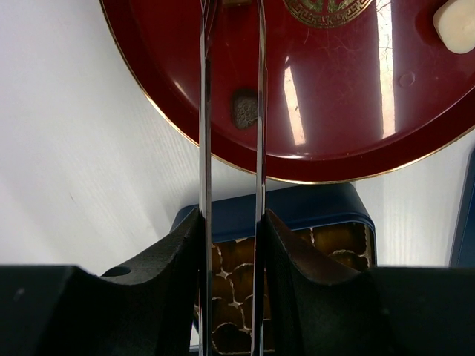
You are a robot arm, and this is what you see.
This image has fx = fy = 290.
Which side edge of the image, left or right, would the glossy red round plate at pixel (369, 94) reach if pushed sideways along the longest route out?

Left.

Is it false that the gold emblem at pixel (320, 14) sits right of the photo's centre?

No.

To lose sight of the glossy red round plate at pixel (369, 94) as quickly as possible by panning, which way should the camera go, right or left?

Left.

